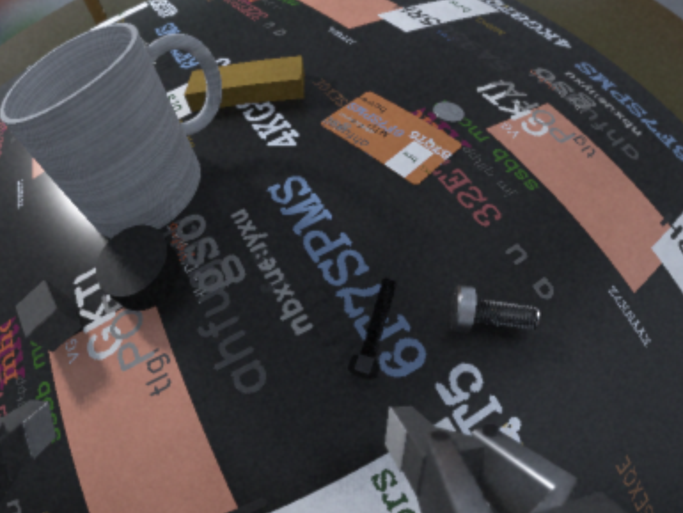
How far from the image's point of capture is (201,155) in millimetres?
265

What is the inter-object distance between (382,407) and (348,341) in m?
0.037

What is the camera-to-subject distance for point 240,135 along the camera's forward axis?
0.273 metres

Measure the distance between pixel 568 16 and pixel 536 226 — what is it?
2686mm

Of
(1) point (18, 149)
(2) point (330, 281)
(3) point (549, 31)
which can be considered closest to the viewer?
(2) point (330, 281)

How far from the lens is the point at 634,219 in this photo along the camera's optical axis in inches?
9.01

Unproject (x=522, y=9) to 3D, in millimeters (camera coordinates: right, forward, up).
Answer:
(228, 386, 295)

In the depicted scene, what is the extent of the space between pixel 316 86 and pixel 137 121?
0.163 metres

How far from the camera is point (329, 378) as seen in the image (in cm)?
18.3

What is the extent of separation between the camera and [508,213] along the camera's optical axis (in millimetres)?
231

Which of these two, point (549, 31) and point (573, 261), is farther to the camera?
point (549, 31)

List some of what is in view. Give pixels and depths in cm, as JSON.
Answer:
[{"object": "card", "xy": [392, 135], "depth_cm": 26.5}, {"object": "bolt", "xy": [366, 361], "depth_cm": 17.5}, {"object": "block", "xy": [48, 316], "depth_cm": 17.4}, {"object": "mug", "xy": [112, 126], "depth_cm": 16.6}, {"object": "cap", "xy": [139, 268], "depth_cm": 19.4}, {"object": "coin", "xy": [449, 112], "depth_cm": 27.6}]

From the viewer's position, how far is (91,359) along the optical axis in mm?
188

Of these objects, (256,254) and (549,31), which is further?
(549,31)

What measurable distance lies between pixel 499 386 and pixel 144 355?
185 millimetres

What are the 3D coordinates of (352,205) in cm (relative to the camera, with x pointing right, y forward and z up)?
(0.7, 23.6, 3.0)

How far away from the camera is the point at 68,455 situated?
0.159 m

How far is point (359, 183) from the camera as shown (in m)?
0.244
